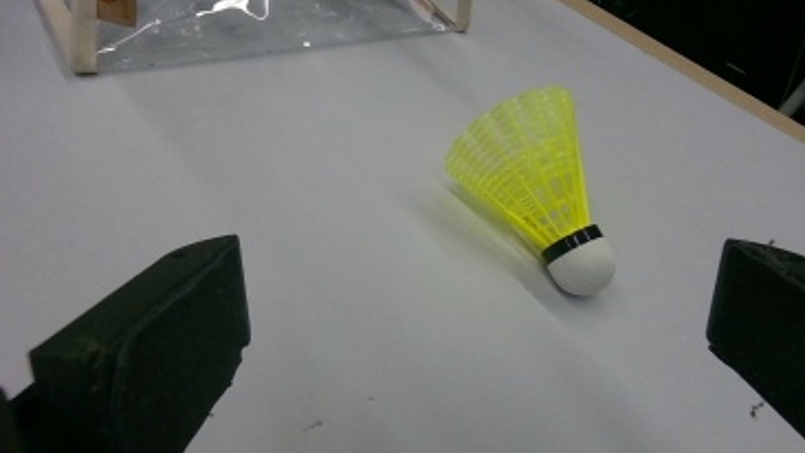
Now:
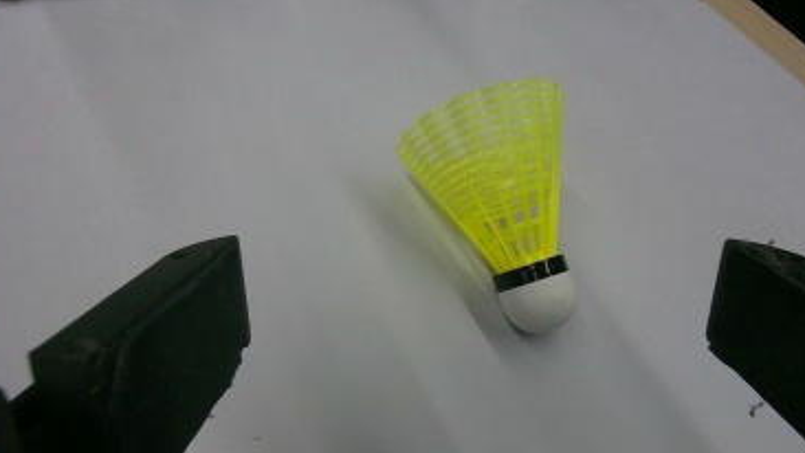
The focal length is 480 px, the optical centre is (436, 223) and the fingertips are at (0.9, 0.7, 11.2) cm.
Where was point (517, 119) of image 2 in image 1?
[548, 118]
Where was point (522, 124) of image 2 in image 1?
[552, 121]
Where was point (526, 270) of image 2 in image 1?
[569, 239]
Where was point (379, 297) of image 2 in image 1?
[447, 281]
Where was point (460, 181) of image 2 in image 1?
[508, 171]
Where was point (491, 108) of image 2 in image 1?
[528, 110]
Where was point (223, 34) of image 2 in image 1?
[270, 92]
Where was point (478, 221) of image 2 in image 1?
[525, 202]
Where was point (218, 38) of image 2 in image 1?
[267, 95]
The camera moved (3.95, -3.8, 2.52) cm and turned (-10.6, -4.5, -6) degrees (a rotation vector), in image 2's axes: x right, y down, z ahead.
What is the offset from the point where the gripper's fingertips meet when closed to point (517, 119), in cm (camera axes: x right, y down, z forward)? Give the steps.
Match in image 1: (548, 118)
Lens distortion: small
With the camera's turn undone = (548, 118) rotated by (10.6, 4.5, 6) degrees = (613, 32)
Shift in x = 613 - 517 = 96 px
Pixels from centre = 613 - 436 = 177 px
Depth = (focal length · move right - pixels from centre · move ahead) / shift = (480 · 3.95 - 177 · 2.52) / 96 = (1896 - 446.04) / 96 = 1449.96 / 96 = 15.1 cm
Right of the camera = (x - centre x) · depth / focal length = (517 - 436) · 15.1 / 480 = 2.5 cm
Down from the camera = (y - centre y) · depth / focal length = (119 - 223) · 15.1 / 480 = -3.3 cm
Offset = (right, down, depth) - fingertips = (2.5, -3.3, 15.1) - (0.9, 0.7, 11.2) = (1.6, -4.0, 3.9) cm
Would closing now pinch that exact spot? no
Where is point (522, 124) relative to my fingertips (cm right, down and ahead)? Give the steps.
Match in image 1: (552, 121)
Lens distortion: small
With the camera's turn undone = (552, 121) rotated by (10.6, 4.5, 6) degrees = (617, 36)
Shift in x = 617 - 522 = 95 px
Pixels from centre = 617 - 436 = 181 px
Depth = (focal length · move right - pixels from centre · move ahead) / shift = (480 · 3.95 - 181 · 2.52) / 95 = (1896 - 456.12) / 95 = 1439.88 / 95 = 15.2 cm
Right of the camera = (x - centre x) · depth / focal length = (522 - 436) · 15.2 / 480 = 2.7 cm
Down from the camera = (y - centre y) · depth / focal length = (124 - 223) · 15.2 / 480 = -3.1 cm
Offset = (right, down, depth) - fingertips = (2.7, -3.1, 15.2) - (0.9, 0.7, 11.2) = (1.8, -3.8, 4.0) cm
Would closing now pinch that exact spot? no
